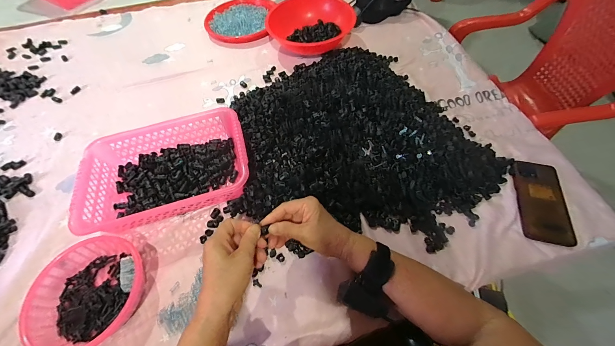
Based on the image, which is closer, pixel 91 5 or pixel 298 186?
pixel 298 186

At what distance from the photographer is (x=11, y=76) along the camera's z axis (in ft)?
2.595

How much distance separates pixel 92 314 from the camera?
1.350 feet

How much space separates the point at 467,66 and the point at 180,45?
2.815 ft

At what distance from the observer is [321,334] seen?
15.57 inches

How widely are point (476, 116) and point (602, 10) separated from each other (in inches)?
19.03

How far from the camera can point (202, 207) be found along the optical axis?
509 millimetres

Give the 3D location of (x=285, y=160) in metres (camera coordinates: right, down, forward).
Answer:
(-0.047, -0.028, 0.562)

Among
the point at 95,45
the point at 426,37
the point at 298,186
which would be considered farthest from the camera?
the point at 95,45

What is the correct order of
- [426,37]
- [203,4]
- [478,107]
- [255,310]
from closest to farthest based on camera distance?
[255,310]
[478,107]
[426,37]
[203,4]

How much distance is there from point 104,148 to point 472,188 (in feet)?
2.410

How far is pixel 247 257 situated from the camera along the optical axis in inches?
12.92

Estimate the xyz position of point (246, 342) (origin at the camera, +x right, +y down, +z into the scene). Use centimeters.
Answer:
(-9.0, 25.0, 38.5)

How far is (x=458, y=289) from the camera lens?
36.0 centimetres

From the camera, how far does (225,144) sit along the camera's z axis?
0.587m

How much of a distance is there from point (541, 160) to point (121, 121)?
961 millimetres

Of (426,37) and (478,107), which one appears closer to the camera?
(478,107)

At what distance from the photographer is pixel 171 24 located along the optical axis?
928 millimetres

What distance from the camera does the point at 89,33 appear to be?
929mm

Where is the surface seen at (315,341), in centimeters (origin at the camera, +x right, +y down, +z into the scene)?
(1.3, 25.3, 39.3)

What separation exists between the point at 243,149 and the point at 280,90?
17.4cm

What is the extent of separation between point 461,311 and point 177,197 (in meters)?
0.499

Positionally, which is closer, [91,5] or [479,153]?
[479,153]
